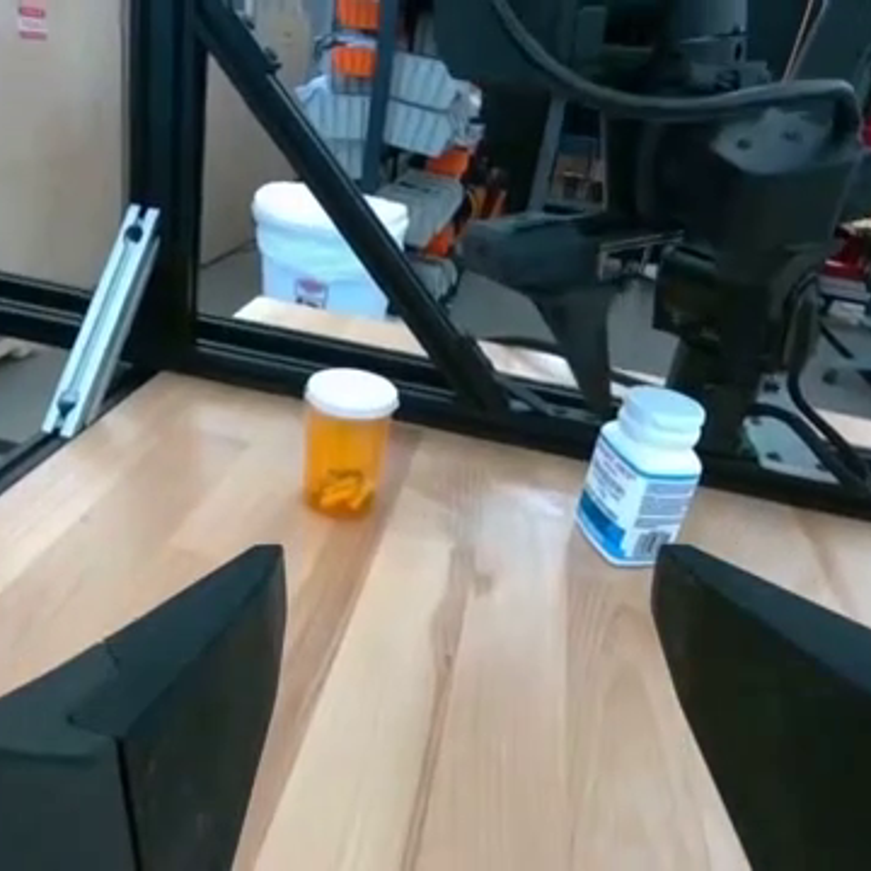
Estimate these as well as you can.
Input: what is distance of the pale round cap near (354, 395) to the camera
Output: 38 cm
Input: Not the length, the width: how wide is the bottle near (644, 468)?
Output: 5 cm
Input: what length is the bottle near (644, 468)
Output: 9 cm
